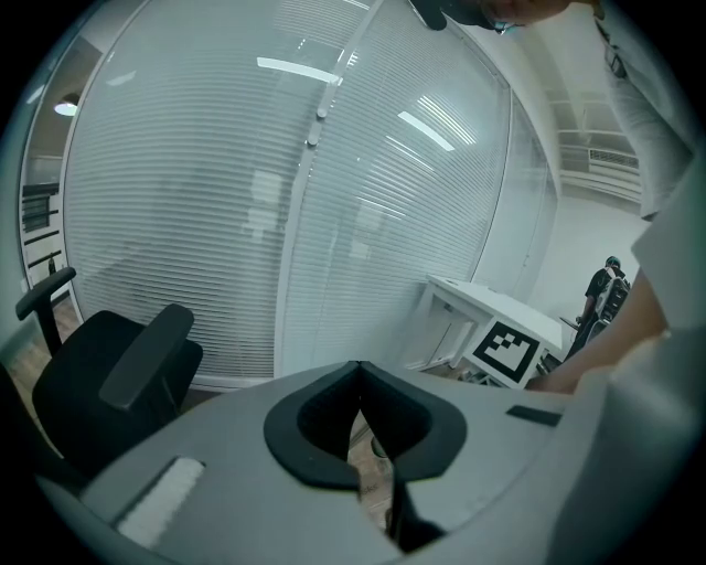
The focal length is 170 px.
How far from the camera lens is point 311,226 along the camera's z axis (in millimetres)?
507

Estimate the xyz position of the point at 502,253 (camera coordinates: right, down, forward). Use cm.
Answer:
(112.8, -22.2, 101.7)

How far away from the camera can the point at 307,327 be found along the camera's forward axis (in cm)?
64.0

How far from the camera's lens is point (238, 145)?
0.337 m

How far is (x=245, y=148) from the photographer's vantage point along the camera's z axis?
35.0 cm

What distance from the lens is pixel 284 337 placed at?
61.8cm

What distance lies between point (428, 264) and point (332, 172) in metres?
0.573

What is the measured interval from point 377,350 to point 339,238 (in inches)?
24.52

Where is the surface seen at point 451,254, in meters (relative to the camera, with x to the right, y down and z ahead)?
(0.508, -0.146, 0.794)

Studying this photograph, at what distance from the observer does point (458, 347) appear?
127.2 cm

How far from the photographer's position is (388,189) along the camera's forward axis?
1.800ft

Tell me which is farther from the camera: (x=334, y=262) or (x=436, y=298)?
(x=436, y=298)

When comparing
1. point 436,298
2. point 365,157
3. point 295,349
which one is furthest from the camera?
point 436,298

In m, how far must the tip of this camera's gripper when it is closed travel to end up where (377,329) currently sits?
0.710

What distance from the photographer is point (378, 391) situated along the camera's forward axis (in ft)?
0.261

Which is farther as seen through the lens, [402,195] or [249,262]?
[402,195]

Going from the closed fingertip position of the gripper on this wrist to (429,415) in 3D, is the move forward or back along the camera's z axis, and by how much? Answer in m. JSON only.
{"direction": "back", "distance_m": 0.061}

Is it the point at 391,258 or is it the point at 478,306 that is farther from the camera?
the point at 391,258

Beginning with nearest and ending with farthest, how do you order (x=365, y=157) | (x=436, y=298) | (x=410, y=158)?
1. (x=365, y=157)
2. (x=410, y=158)
3. (x=436, y=298)

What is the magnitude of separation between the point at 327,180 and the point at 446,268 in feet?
2.340

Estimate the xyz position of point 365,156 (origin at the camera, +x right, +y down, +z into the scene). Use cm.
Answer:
(3.6, -42.0, 47.5)

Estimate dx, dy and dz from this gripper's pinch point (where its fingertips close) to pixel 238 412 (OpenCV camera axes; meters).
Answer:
(-0.053, -0.003, -0.063)

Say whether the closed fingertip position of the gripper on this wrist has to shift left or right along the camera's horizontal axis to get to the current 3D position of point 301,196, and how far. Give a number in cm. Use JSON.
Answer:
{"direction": "left", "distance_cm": 16.5}

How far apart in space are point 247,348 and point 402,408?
28.48 inches

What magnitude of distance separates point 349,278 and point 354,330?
0.845 feet

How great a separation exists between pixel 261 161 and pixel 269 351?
693 mm

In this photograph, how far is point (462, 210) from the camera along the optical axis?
2.345 ft
